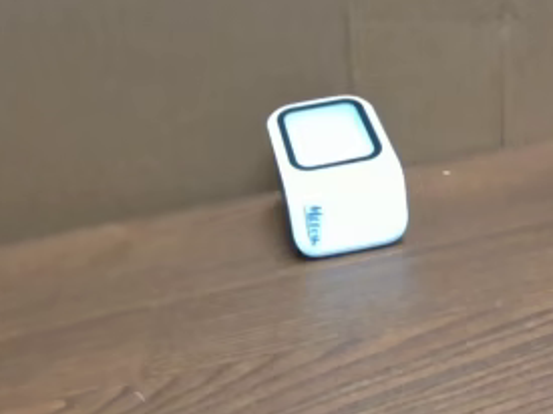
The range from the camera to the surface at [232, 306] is 46.2 cm.
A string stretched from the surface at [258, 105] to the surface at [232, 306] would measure 22.5 cm.
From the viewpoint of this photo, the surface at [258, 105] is 61.6 cm away.
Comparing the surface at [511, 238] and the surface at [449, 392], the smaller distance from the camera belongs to the surface at [449, 392].
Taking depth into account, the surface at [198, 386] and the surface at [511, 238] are 26.2 cm apart.
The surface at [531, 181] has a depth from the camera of 57.3 cm.
